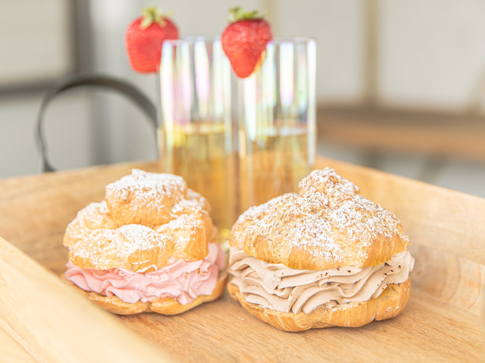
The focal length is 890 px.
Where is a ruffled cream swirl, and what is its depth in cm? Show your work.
Position in the image: (313, 282)
Edge pixels: (232, 282), (406, 279)
Size in the image = sqrt((406 - 232)^2 + (282 - 279)^2) = 174 px
Physical size ≈ 9.4 cm
Distance = focal length * physical size / size in the image = 890 * 9.4 / 174 = 48.1 cm
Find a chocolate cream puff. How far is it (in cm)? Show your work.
Position in the image: (320, 258)
Edge pixels: (230, 256), (413, 259)
Size in the image = sqrt((413 - 230)^2 + (259 - 256)^2) = 183 px
Physical size ≈ 9.8 cm
Distance = focal length * physical size / size in the image = 890 * 9.8 / 183 = 47.7 cm
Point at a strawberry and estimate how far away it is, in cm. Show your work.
Position in the image: (246, 40)
Edge pixels: (244, 77), (247, 11)
Size in the image = sqrt((247 - 244)^2 + (77 - 11)^2) = 66 px
Physical size ≈ 4.0 cm
Distance = focal length * physical size / size in the image = 890 * 4.0 / 66 = 53.9 cm
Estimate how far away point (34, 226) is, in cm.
60.1
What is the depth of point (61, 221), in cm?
61.4
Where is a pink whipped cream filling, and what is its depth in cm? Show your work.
Position in the image: (155, 281)
Edge pixels: (68, 279), (225, 266)
Size in the image = sqrt((225 - 68)^2 + (279 - 266)^2) = 158 px
Physical size ≈ 8.9 cm
Distance = focal length * physical size / size in the image = 890 * 8.9 / 158 = 50.1 cm
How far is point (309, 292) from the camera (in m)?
0.474
